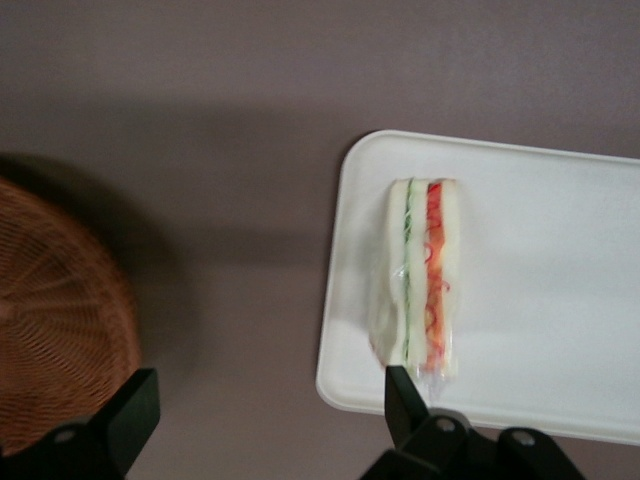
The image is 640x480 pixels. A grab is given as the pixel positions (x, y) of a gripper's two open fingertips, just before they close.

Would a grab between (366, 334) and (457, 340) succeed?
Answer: Yes

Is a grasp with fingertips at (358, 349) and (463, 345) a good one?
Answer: Yes

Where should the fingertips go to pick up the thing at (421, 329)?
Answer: [[365, 323], [463, 340]]

